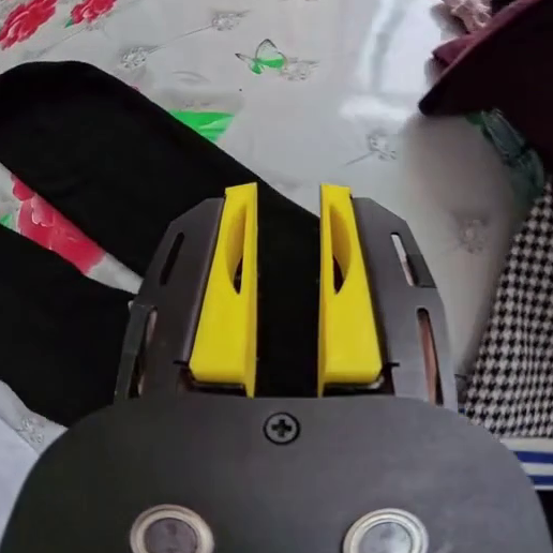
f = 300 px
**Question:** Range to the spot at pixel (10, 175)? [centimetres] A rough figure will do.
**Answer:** Roughly 27 centimetres.

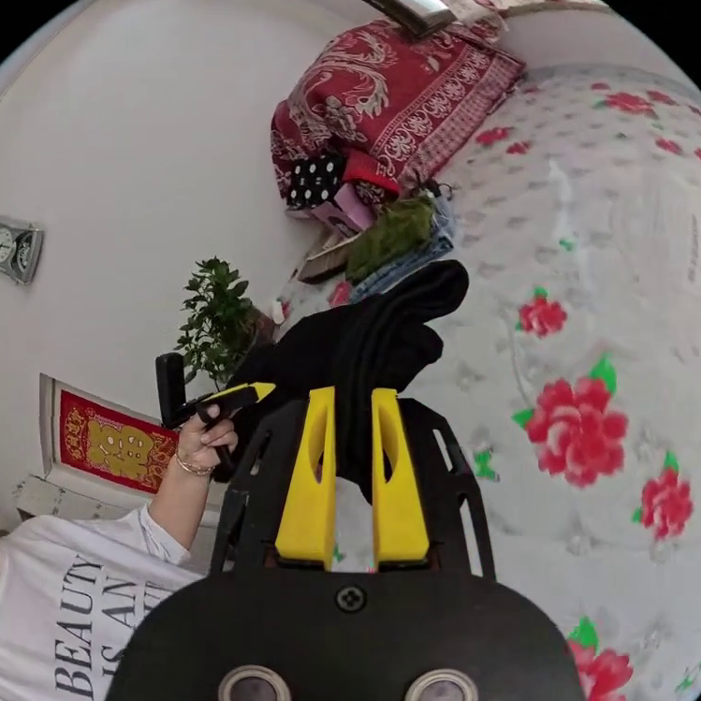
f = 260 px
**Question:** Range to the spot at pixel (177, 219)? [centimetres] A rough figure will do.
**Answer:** Roughly 104 centimetres.

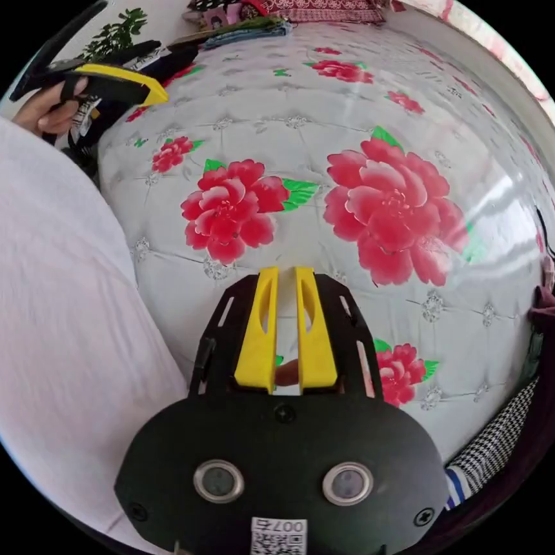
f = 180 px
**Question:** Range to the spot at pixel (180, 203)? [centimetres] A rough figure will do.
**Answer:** Roughly 14 centimetres.

